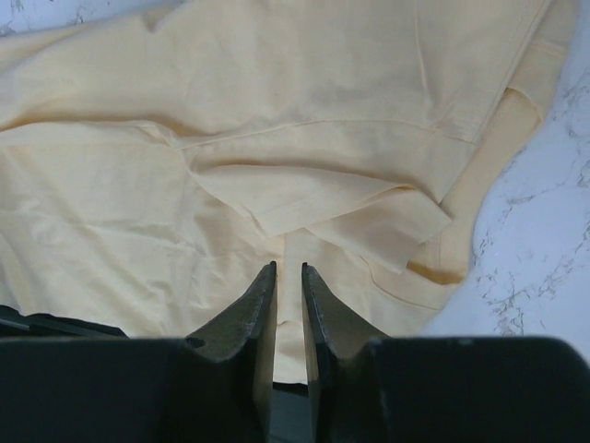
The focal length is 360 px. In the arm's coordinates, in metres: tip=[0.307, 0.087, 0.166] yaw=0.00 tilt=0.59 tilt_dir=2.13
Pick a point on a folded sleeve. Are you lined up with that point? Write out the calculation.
Folded sleeve: pixel (323, 198)
Going straight down, the gripper lands at: (347, 190)
Gap right in the picture ≈ -0.018 m
Gap up in the picture ≈ -0.008 m
Picture right, in the arm's axes = (cos(yaw), sin(yaw)) = (cos(0.00), sin(0.00)) = (1.000, 0.000)
Picture up, in the arm's axes = (-sin(yaw), cos(yaw)) = (0.000, 1.000)
Move = gap right · picture right + gap up · picture up = -0.018 · (1.000, 0.000) + (-0.008) · (0.000, 1.000) = (-0.018, -0.008) m
New position = tip + move = (0.307, 0.087) + (-0.018, -0.008) = (0.289, 0.079) m
Distance to move = √((-0.018)² + (-0.008)²) = 0.01970 m
Lined up (within 0.02 m)? 0.01970 < 0.02, so yes
